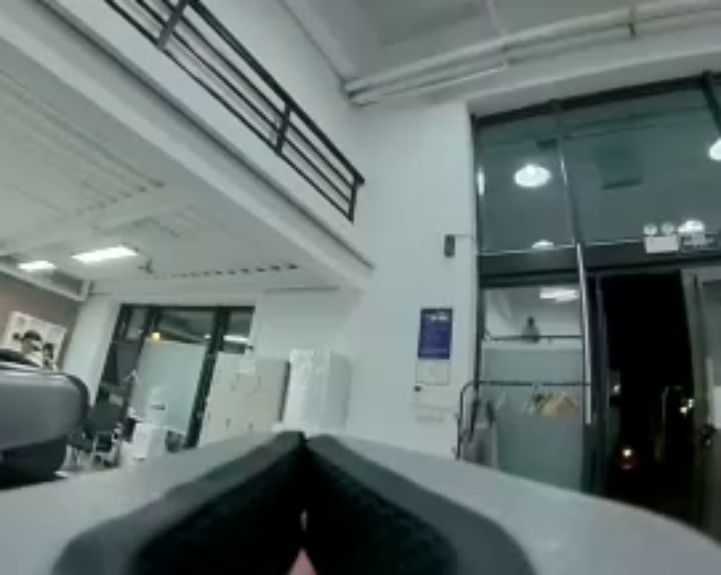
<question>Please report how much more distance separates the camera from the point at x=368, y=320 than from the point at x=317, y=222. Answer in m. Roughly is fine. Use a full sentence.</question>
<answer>Along the optical axis, the point at x=368, y=320 lies beyond the point at x=317, y=222 by 0.6 m.</answer>
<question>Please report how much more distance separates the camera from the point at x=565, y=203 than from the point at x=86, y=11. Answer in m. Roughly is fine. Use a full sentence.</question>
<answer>Along the optical axis, the point at x=565, y=203 lies beyond the point at x=86, y=11 by 2.4 m.</answer>
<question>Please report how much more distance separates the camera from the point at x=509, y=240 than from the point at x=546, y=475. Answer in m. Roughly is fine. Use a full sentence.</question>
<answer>Along the optical axis, the point at x=509, y=240 lies beyond the point at x=546, y=475 by 0.8 m.</answer>
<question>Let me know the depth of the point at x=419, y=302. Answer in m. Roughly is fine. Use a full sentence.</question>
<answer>The point at x=419, y=302 sits 3.9 m from the camera.</answer>
